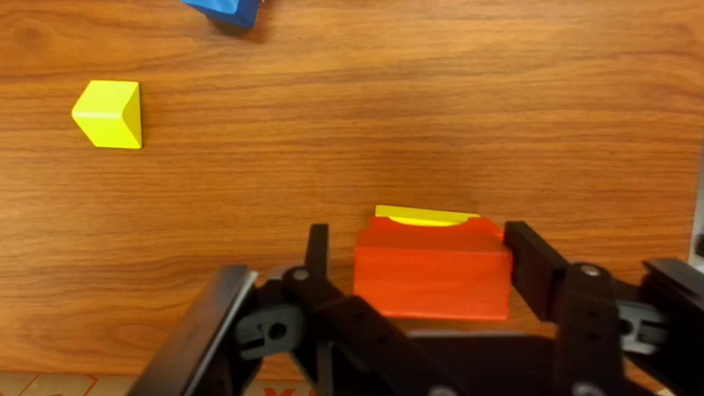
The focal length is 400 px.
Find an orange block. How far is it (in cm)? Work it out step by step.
Position in the image: (431, 270)
Edge pixels: (354, 266), (511, 269)
Apparent size = sqrt((511 - 354)^2 + (269 - 266)^2) = 157 px
Real size ≈ 6.1 cm
Distance from the camera = focal length * real size / apparent size = 400 * 6.1 / 157 = 15.5 cm
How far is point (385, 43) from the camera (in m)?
0.232
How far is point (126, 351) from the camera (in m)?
0.283
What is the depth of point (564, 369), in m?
0.075
